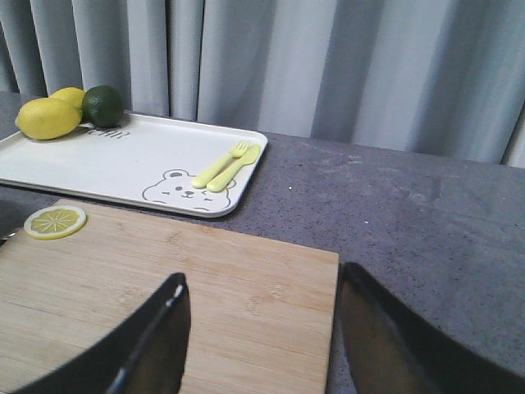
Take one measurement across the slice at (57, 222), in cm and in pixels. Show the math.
Actual size ≈ 6.0 cm
Opposite edges: (25, 222), (84, 222)
Size in the image = 84 − 25 = 59 px
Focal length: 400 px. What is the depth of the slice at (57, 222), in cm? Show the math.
Distance from the camera = focal length × actual size / size in the image = 400 × 6.0 / 59 = 40.7 cm
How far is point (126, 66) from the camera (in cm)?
78.8
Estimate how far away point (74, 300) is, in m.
0.347
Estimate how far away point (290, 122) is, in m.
0.755
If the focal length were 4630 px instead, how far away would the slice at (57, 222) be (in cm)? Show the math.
Distance from the camera = focal length × actual size / size in the image = 4630 × 6.0 / 59 = 470.8 cm
